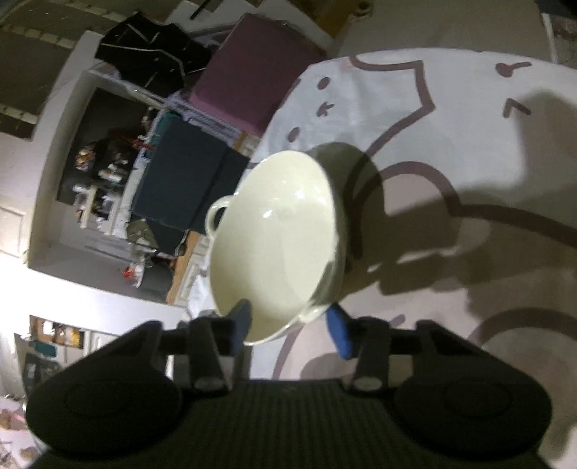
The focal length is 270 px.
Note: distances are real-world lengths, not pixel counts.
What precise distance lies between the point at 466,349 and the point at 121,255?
8.353ft

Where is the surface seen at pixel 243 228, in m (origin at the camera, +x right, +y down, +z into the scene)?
(-0.045, -0.017, 0.267)

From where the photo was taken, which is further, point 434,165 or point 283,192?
point 283,192

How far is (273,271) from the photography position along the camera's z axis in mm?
247

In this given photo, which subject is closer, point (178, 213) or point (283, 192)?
point (283, 192)

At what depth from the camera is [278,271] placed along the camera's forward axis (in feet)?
0.801

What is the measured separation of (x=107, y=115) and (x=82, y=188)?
1.997ft

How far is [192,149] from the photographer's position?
2.826ft

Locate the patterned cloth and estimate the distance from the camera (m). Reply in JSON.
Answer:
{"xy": [469, 144], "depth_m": 0.155}

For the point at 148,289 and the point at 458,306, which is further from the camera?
the point at 148,289

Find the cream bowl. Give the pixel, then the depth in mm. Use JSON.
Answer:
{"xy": [278, 245], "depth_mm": 255}

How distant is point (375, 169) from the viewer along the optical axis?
220 millimetres

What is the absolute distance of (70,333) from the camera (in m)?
1.690

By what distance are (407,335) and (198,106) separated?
1.661 m

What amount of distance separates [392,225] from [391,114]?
4.40 inches

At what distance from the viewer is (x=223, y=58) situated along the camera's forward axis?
4.226ft

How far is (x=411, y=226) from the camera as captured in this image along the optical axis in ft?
0.599

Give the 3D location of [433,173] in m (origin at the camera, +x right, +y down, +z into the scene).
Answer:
(0.110, -0.054, 0.177)

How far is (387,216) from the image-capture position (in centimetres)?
20.1
